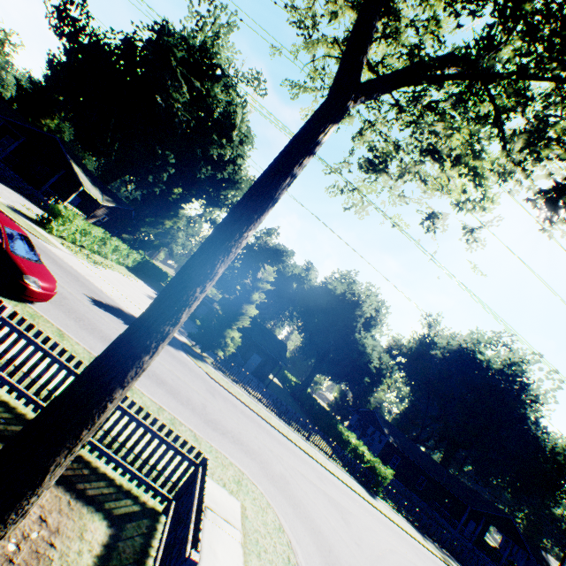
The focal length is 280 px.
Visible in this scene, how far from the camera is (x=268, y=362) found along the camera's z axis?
35000 mm

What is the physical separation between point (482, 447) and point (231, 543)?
2556 inches

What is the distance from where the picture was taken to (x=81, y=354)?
344 inches

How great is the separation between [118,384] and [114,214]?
41892mm

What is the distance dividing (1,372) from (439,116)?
16404 millimetres

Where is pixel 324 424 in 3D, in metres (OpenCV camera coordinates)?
(5.05, 17.32, 34.75)

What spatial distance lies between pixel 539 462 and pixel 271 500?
6531 cm

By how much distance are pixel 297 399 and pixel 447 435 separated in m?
42.3

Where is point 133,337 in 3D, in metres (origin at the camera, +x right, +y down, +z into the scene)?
(-2.04, 0.74, 3.85)

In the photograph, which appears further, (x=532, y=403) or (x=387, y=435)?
(x=532, y=403)

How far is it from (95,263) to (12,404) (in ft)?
70.0

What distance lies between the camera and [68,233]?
79.8ft

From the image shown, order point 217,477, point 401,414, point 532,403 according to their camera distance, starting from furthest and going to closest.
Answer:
point 401,414, point 532,403, point 217,477

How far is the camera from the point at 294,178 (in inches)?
194

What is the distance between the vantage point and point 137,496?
5.62 m

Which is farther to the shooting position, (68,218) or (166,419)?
(68,218)

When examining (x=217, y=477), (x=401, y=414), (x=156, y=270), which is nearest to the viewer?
(x=217, y=477)

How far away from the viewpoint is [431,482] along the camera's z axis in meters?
39.0

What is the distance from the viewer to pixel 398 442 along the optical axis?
38.8 m

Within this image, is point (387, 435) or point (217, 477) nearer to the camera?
point (217, 477)

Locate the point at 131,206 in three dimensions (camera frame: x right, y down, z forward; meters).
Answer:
(-22.06, -11.13, 41.16)

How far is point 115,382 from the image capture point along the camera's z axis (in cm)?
375

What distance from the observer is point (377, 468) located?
23.9 metres
